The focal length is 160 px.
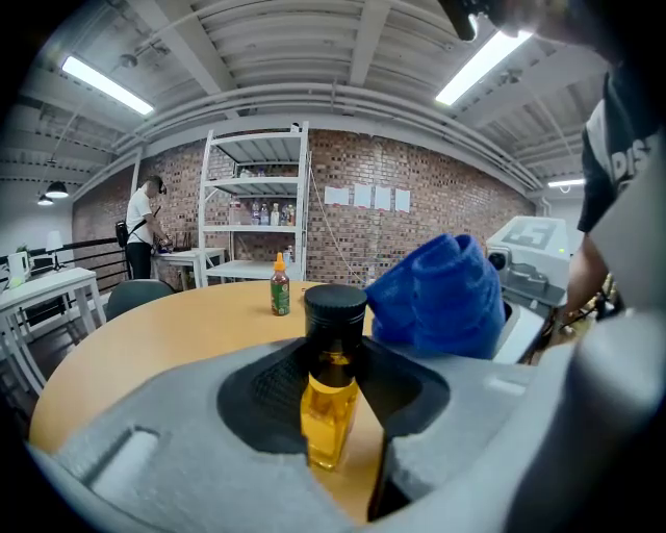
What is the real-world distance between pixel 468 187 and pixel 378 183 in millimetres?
1682

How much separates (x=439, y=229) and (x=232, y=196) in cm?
291.6

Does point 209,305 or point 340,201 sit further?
point 340,201

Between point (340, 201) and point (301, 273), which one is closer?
point (301, 273)

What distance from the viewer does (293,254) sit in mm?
1910

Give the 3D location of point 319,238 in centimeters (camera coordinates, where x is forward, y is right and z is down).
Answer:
(195.3, -15.8, -29.0)

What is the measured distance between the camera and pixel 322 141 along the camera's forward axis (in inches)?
67.83

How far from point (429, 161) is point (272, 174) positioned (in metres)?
2.211

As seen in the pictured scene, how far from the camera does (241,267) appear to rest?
154.4 centimetres

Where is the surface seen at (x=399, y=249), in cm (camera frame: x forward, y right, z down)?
(206.6, 91.5, -17.5)

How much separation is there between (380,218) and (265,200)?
58.07 inches

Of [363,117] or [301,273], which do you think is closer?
[301,273]

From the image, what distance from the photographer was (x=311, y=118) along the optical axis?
5.399 ft

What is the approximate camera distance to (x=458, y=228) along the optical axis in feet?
6.848

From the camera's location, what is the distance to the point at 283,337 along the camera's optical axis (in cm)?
33.6

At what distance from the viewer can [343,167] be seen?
1809mm

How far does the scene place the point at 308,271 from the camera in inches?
79.24
